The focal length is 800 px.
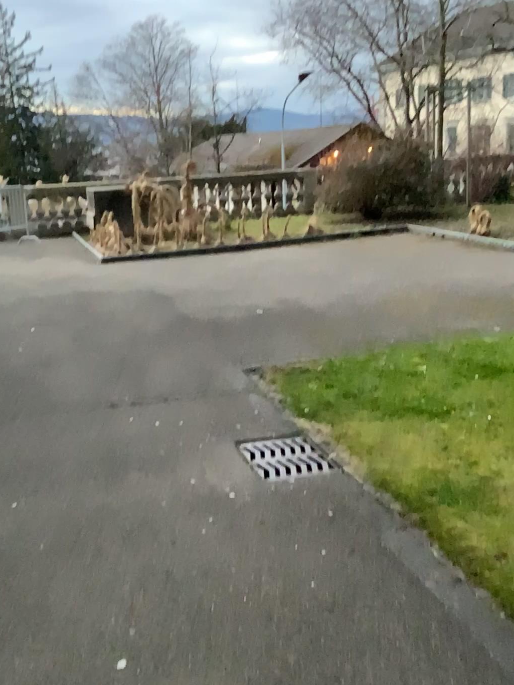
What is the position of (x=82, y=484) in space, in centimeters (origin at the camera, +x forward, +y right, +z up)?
(376, -82, -67)

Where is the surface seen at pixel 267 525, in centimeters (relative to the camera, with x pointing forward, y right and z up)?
(330, 4, -75)

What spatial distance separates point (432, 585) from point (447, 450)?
122 centimetres

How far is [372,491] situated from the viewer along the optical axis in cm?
360

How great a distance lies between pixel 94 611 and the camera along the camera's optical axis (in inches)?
106

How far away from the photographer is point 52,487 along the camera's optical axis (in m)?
3.72

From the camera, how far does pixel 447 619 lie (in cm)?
261

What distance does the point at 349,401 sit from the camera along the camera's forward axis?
480 centimetres

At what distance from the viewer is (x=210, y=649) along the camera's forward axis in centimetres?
248

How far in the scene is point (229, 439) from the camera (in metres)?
4.31

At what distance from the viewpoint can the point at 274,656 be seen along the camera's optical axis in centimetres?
244

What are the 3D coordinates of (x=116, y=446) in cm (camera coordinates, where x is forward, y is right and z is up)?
(423, -75, -56)

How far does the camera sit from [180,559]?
9.98 ft
